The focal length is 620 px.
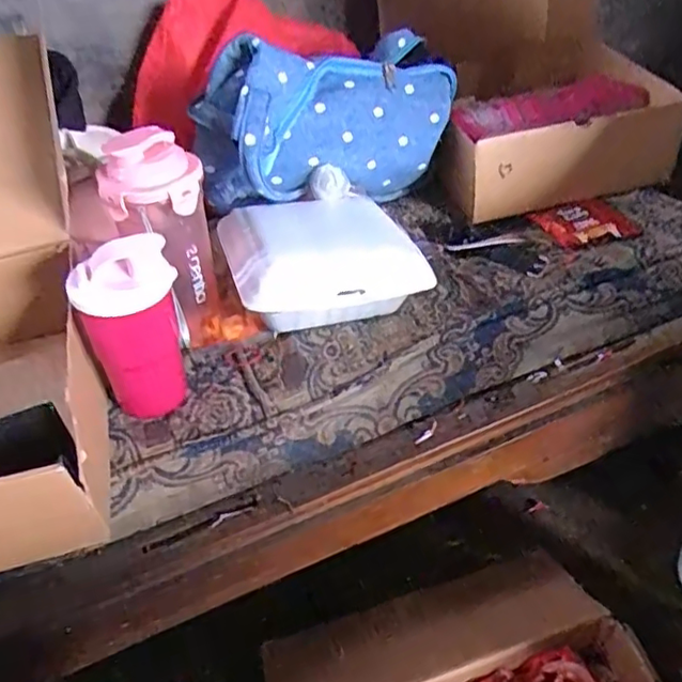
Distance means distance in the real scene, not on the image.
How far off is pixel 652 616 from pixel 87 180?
0.81 metres

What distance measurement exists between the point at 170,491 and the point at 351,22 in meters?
0.74

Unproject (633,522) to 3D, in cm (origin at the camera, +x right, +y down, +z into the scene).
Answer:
(37.3, 23.1, 79.5)

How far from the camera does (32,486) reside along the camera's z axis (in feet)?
1.29

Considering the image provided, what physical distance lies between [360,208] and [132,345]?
0.941 feet

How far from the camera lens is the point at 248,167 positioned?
620 mm

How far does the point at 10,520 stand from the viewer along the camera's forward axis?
40.8 cm

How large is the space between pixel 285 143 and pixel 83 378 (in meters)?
0.32

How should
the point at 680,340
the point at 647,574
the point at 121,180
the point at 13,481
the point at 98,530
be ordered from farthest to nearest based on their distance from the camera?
1. the point at 647,574
2. the point at 680,340
3. the point at 121,180
4. the point at 98,530
5. the point at 13,481

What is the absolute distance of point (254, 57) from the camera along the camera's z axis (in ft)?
2.01

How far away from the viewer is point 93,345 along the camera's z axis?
19.24 inches

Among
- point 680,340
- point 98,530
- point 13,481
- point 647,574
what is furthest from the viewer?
point 647,574

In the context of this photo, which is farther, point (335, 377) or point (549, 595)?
point (549, 595)

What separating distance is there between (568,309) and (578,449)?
151 mm

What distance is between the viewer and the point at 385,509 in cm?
57.5

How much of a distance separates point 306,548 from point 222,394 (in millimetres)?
157

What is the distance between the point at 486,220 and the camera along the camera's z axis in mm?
746

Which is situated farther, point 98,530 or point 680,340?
point 680,340

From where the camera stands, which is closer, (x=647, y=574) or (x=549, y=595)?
(x=549, y=595)

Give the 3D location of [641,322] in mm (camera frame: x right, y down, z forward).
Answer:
(311, -19, 645)

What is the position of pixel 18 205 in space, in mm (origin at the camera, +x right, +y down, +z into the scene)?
(-432, -181, 837)

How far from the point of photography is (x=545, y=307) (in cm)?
61.1

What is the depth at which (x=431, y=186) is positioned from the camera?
2.580 feet
